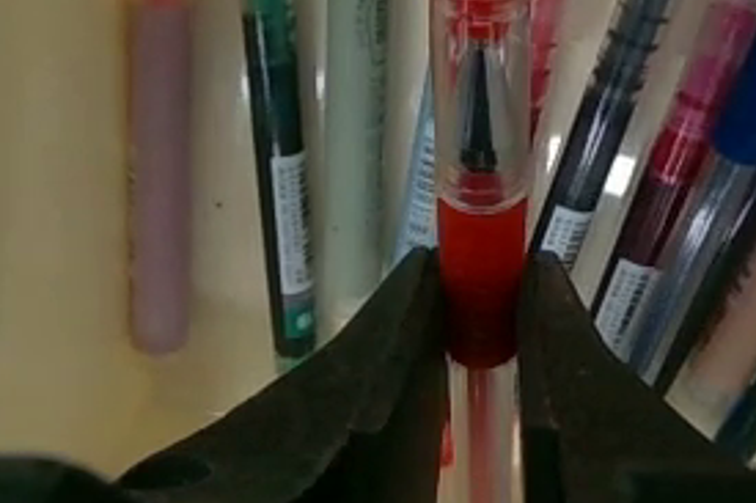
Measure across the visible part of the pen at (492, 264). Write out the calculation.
True size ≈ 1.0 cm
Opposite edges: (441, 266), (523, 264)
Size in pixels = √((523 − 441)² + (266 − 264)²) = 82 px
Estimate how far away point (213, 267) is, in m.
0.220
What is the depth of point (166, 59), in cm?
19.6
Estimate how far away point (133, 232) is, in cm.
21.0
